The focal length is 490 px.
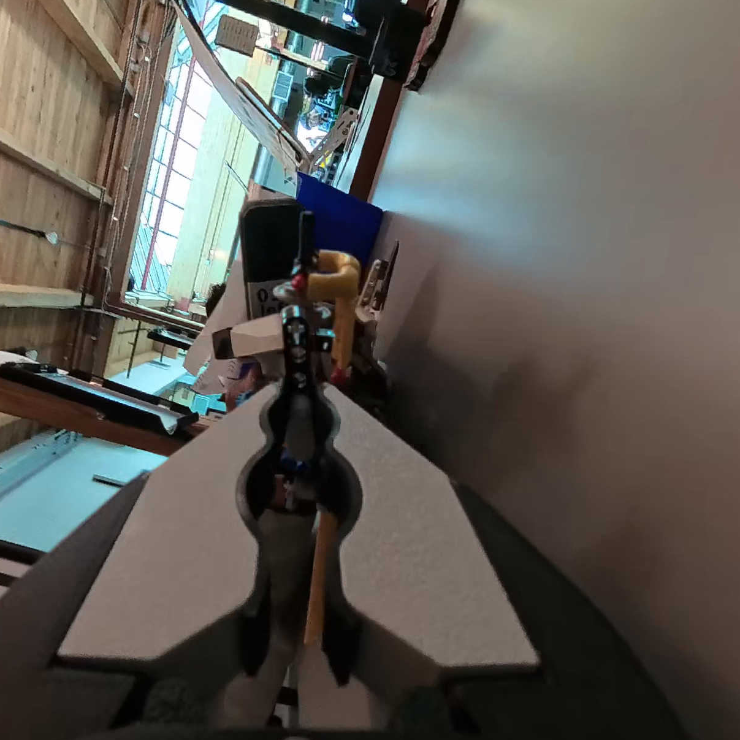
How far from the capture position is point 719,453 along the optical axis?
0.091 metres

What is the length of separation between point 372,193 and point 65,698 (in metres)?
0.757

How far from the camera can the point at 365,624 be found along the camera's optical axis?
6.6 centimetres

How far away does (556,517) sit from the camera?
0.123 meters

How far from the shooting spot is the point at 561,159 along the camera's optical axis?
190mm

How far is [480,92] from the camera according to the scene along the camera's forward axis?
12.84 inches

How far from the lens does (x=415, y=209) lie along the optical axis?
0.406 metres

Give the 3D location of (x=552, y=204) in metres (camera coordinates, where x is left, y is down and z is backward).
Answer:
(-0.058, -0.052, -0.184)

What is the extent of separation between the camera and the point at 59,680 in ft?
0.171

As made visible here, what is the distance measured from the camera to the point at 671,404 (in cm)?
10.5

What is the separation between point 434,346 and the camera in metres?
0.254

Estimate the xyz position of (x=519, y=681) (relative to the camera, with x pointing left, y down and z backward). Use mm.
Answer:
(-18, 40, -61)

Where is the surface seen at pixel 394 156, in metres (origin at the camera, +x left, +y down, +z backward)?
(-0.019, -0.239, -0.619)
